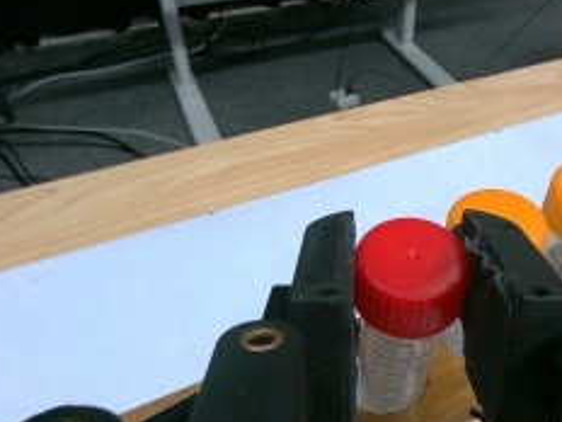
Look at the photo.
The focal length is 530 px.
In the real world, how wide is the red cap in centimetres?
2 cm.
Camera-to-red cap range?
A. 9 cm
B. 4 cm
C. 2 cm
D. 1 cm
A
